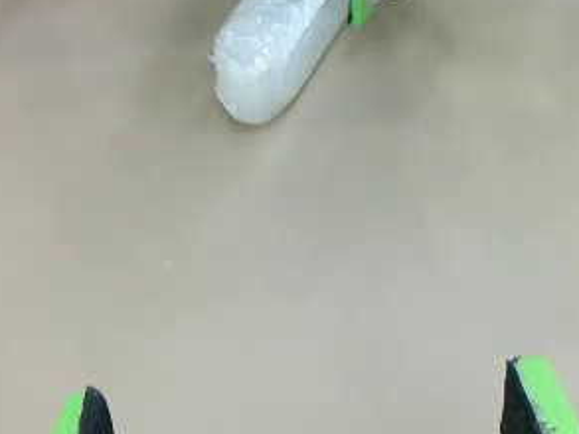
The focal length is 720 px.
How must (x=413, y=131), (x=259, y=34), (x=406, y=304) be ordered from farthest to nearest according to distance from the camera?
(x=413, y=131)
(x=406, y=304)
(x=259, y=34)

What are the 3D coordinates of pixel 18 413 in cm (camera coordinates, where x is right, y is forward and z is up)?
(-18.3, 45.2, -13.5)

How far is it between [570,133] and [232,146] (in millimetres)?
253

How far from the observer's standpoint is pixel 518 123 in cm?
51.3

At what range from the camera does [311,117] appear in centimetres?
51.4

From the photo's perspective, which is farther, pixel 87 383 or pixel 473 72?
pixel 473 72

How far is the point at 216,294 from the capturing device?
477 mm

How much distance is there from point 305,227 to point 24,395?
0.740 feet

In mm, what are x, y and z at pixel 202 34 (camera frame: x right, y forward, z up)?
(-66, 535, 140)

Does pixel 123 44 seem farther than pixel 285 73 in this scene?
Yes

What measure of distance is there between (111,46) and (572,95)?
0.36 metres

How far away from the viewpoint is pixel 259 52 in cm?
44.3

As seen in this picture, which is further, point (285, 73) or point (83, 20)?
point (83, 20)

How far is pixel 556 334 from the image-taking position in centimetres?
46.7

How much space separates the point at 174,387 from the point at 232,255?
0.10 meters

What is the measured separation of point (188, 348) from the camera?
467mm

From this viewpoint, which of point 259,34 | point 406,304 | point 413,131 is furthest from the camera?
point 413,131

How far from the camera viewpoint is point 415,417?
453 millimetres

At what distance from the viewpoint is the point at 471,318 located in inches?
18.55

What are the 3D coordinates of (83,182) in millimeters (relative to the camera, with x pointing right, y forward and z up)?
(-148, 501, 24)

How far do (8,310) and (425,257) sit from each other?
0.29 meters

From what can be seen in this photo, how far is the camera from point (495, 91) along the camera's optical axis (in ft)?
1.71

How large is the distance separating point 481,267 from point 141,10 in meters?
0.32
